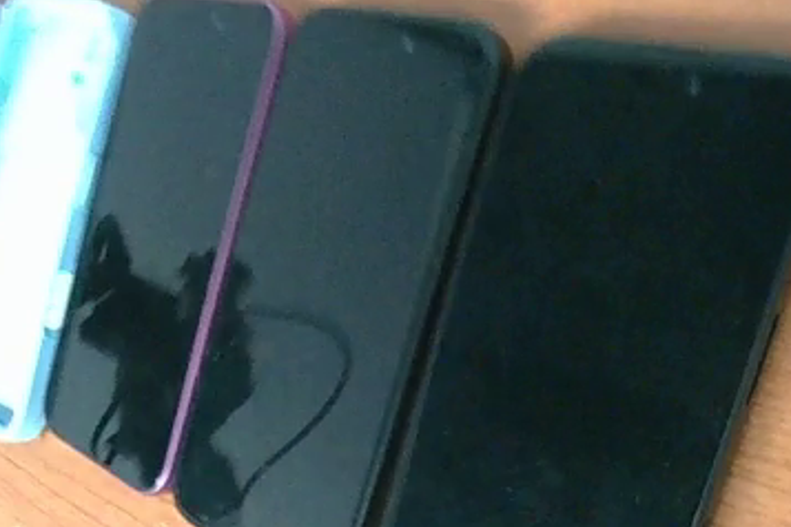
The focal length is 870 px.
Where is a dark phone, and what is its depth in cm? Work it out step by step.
Location: (204, 58)
Edge pixels: (98, 462), (218, 1)
Span in the image = sqrt((218 - 98)^2 + (462 - 1)^2) = 476 px
Actual span: about 14.3 cm
Depth = focal length * actual span / span in the image = 870 * 14.3 / 476 = 26.1 cm
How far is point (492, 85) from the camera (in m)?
0.195
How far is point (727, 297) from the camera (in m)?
0.161
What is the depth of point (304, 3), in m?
0.243
